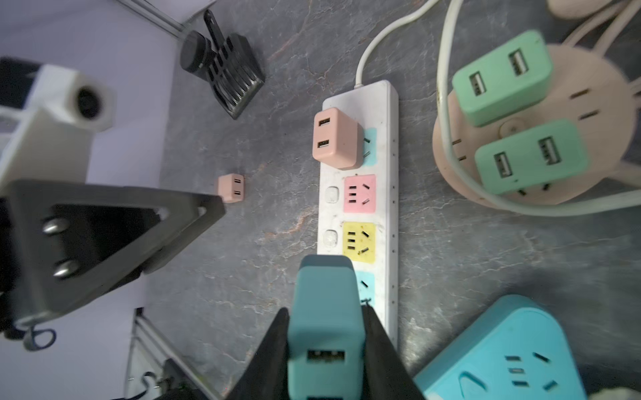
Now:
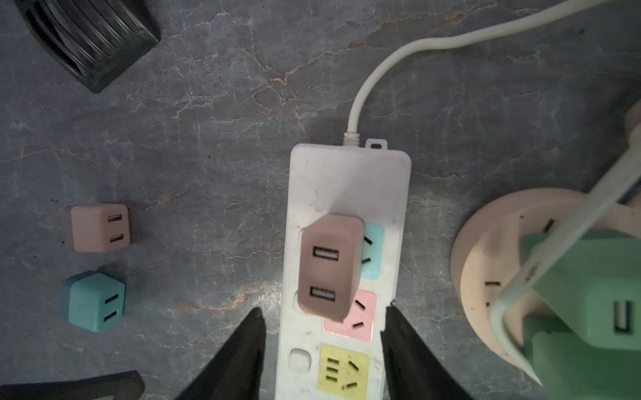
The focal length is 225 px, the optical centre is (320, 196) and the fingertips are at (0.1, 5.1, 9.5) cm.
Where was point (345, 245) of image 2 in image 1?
[333, 113]
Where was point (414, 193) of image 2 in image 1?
[408, 114]
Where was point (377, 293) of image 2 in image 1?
[376, 174]
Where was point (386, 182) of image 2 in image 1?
[375, 100]
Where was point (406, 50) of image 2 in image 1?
[388, 29]
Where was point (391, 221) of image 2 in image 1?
[380, 122]
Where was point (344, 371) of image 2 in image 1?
[359, 239]
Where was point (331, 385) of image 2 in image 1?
[351, 252]
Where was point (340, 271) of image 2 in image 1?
[331, 127]
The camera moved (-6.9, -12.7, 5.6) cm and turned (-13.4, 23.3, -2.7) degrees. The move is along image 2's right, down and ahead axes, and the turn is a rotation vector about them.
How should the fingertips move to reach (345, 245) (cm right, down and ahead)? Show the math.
Same point in image 1: (333, 113)
Lens distortion: small
Without the rotation = (333, 113) rotated by (13.4, -23.3, 2.7) degrees = (239, 36)
Shift in y = 36 - 245 = -209 px
Pixels from centre = 36 - 196 = -160 px
Depth = (focal length * move down - pixels from centre * move ahead) / shift = (225 * (-12.7) - (-160) * 5.6) / (-209) = (-2857.5 - (-896)) / (-209) = -1961.5 / (-209) = 9.4 cm
Right of the camera = (x - centre x) * depth / focal length = (345 - 320) * 9.4 / 225 = 1.0 cm
Down from the camera = (y - centre y) * depth / focal length = (245 - 196) * 9.4 / 225 = 2.0 cm
From the fingertips = (right, down, depth) - fingertips = (1.0, 2.0, 9.4) - (0.1, 5.1, 9.5) = (0.9, -3.1, -0.1) cm
Would the fingertips close on that exact spot? no
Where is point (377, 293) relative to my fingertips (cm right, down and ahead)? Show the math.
Same point in image 1: (376, 174)
Lens distortion: small
Without the rotation = (376, 174) rotated by (13.4, -23.3, 2.7) degrees = (285, 119)
Shift in y = 119 - 293 = -174 px
Pixels from centre = 119 - 196 = -77 px
Depth = (focal length * move down - pixels from centre * move ahead) / shift = (225 * (-12.7) - (-77) * 5.6) / (-174) = (-2857.5 - (-431.2)) / (-174) = -2426.3 / (-174) = 13.9 cm
Right of the camera ~ 3.5 cm
Down from the camera ~ 5.7 cm
From the fingertips = (right, down, depth) - fingertips = (3.5, 5.7, 13.9) - (0.1, 5.1, 9.5) = (3.4, 0.6, 4.4) cm
Would the fingertips close on that exact spot? no
